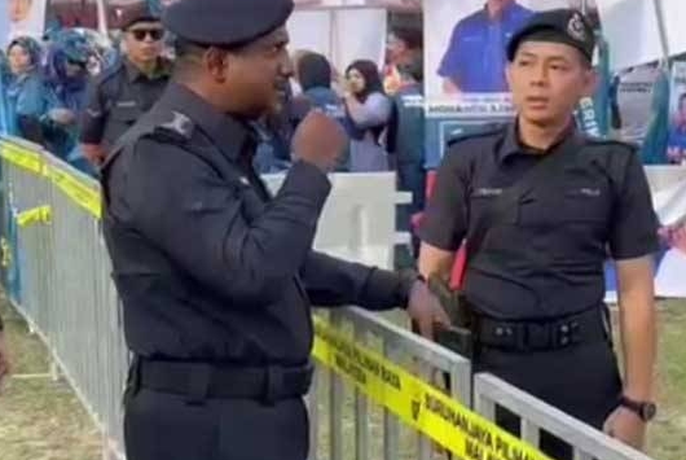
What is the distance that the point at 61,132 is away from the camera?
1097cm

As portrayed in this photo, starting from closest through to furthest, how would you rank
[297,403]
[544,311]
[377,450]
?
[297,403] → [544,311] → [377,450]

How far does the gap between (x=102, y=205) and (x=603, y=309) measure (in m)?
1.41

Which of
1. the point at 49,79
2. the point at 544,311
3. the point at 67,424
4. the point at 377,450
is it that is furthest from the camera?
the point at 49,79

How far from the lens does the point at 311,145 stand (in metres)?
2.91

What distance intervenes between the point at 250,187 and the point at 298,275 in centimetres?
23

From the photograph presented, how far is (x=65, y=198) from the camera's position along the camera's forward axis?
658 centimetres

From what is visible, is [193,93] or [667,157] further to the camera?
[667,157]

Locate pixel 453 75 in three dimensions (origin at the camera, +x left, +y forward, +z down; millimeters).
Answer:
(-732, 9550, -1019)

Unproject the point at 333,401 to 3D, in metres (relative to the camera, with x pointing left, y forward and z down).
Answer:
(0.02, 3.44, 0.40)

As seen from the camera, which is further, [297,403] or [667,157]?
[667,157]

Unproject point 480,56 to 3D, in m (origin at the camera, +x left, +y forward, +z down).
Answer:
(-0.90, 9.45, -1.14)

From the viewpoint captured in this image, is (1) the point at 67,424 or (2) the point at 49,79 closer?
(1) the point at 67,424

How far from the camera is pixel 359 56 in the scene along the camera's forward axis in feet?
50.5

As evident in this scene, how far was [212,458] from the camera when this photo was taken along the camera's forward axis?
2955 mm

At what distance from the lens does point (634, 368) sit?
11.7ft

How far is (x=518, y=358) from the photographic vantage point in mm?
3678

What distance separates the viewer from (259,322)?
2.92m

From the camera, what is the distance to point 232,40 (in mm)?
2887

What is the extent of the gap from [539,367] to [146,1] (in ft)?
17.5

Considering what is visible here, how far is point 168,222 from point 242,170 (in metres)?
0.28

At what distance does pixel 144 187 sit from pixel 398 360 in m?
0.67

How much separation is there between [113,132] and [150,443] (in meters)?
5.14
